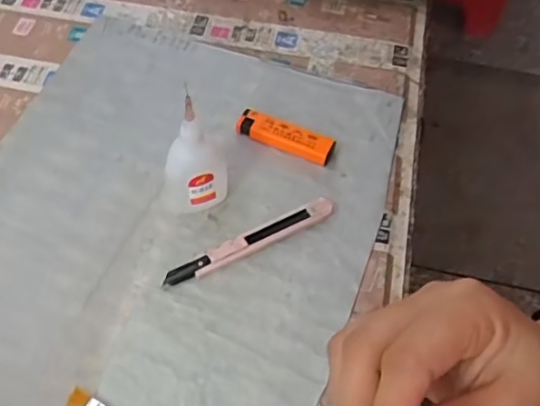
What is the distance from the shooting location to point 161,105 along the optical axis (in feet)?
1.605

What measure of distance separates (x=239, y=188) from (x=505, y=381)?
0.270m

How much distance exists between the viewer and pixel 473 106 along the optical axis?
143.4 cm

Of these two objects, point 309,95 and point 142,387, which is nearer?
point 142,387

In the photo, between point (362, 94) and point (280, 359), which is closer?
point (280, 359)

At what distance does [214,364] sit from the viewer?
14.20 inches

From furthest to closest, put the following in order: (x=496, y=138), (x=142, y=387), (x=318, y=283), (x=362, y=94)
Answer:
(x=496, y=138), (x=362, y=94), (x=318, y=283), (x=142, y=387)

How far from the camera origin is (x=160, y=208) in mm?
431

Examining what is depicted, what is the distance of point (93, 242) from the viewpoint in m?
0.409

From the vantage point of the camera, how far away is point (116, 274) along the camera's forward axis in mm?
395

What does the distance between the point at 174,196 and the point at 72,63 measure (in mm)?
179

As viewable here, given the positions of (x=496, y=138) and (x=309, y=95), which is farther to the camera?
(x=496, y=138)

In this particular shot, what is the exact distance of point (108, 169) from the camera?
45.1 centimetres

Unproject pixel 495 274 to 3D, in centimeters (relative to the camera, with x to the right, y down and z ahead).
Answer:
(47.9, 15.4, 122.0)

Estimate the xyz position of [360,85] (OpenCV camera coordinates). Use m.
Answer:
(0.079, -0.102, 0.511)

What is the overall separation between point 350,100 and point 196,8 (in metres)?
0.184

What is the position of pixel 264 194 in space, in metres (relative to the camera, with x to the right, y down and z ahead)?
(-0.005, -0.006, 0.443)

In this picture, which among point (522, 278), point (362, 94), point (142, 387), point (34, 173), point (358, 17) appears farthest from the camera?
point (522, 278)

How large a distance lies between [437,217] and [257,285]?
95.0 cm

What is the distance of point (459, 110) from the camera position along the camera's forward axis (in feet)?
4.622

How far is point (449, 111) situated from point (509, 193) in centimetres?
24.1

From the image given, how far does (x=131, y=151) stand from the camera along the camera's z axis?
0.464m

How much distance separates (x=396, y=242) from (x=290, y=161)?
0.106 metres
